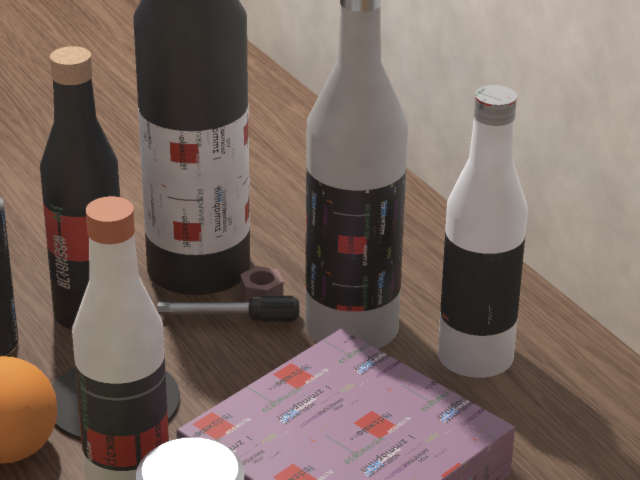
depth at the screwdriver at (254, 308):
1.32 m
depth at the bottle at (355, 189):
1.22 m
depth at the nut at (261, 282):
1.37 m
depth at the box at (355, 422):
1.16 m
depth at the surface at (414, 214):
1.48 m
